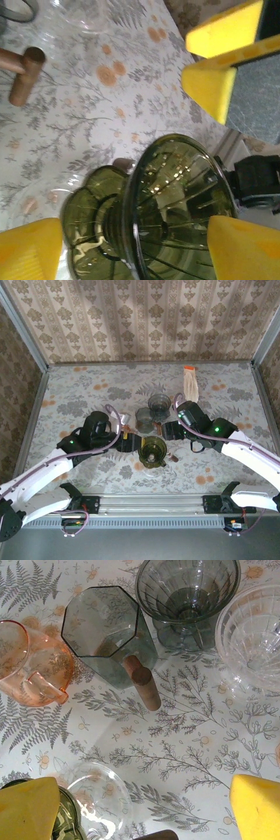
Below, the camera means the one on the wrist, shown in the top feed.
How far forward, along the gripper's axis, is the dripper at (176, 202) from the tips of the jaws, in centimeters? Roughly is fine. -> 7 centimeters
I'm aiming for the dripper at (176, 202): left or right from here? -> right
